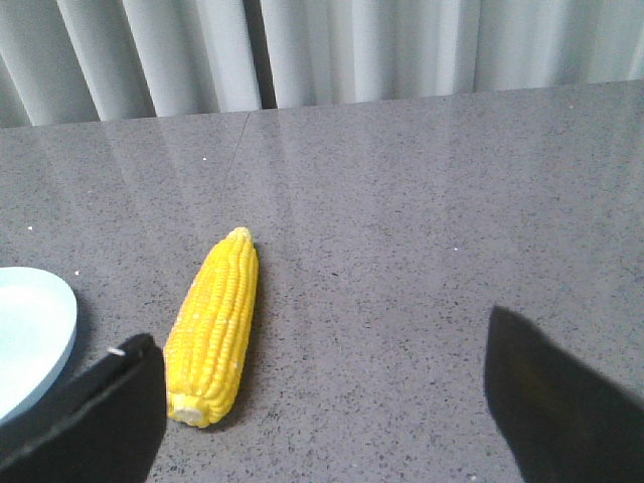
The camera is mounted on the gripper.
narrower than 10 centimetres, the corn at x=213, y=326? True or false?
True
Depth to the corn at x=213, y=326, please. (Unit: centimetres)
31.7
